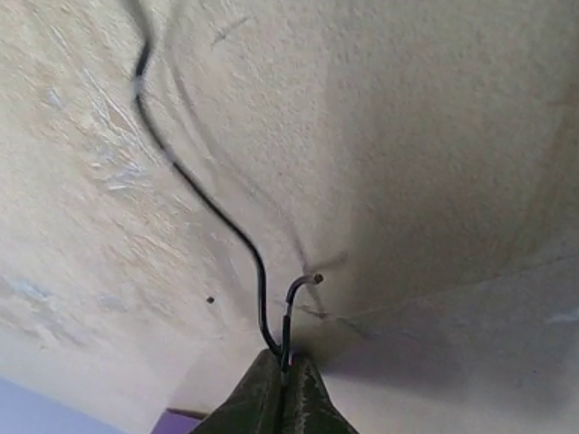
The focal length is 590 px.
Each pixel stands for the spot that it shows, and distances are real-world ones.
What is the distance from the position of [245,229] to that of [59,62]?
42 millimetres

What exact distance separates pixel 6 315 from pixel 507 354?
20.8 centimetres

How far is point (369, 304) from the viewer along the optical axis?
11.4 centimetres

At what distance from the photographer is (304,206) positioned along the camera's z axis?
100mm

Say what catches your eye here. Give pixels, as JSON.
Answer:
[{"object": "thin black cable", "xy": [179, 167]}]

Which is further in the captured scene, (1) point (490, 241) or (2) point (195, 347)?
(2) point (195, 347)

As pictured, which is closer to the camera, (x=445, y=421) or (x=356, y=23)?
(x=356, y=23)

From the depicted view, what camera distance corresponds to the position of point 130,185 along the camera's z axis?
120 mm

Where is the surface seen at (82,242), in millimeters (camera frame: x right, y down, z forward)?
(-53, 7, 153)

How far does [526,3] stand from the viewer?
5.9 centimetres

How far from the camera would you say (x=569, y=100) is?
0.064 metres

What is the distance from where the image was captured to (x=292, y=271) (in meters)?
0.118

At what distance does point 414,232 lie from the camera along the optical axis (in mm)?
92

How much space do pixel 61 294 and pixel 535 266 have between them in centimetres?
15.4

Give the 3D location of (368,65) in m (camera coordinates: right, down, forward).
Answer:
(0.010, -0.018, 0.073)

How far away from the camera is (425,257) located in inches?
3.77

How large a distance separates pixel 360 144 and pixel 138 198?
0.057 m

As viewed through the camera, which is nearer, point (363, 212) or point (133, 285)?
point (363, 212)
